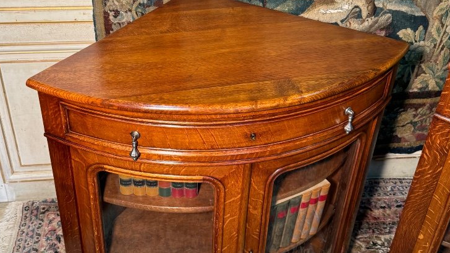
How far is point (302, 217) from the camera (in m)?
1.437
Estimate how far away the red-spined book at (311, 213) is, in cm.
144.9
